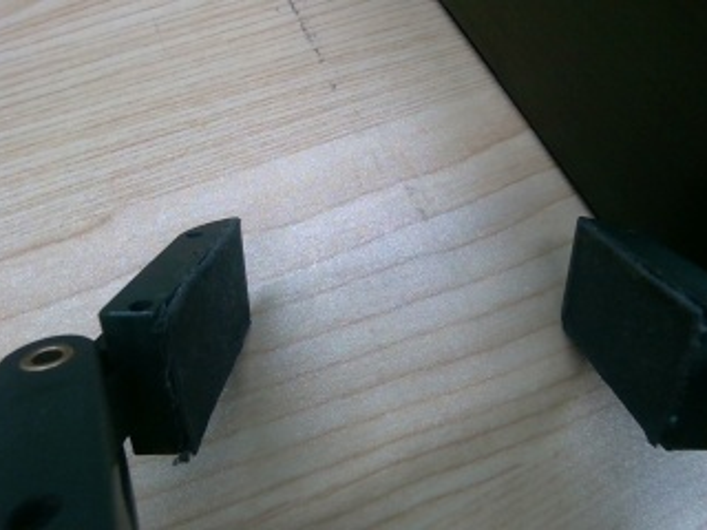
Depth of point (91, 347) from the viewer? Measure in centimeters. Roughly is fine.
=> Approx. 7 centimeters.
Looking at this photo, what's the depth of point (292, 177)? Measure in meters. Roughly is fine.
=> Approx. 0.12 meters.
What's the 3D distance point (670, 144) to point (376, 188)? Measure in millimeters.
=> Approx. 62 millimeters.
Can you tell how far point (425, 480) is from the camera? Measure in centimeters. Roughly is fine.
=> Approx. 9 centimeters.
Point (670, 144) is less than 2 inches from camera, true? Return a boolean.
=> False
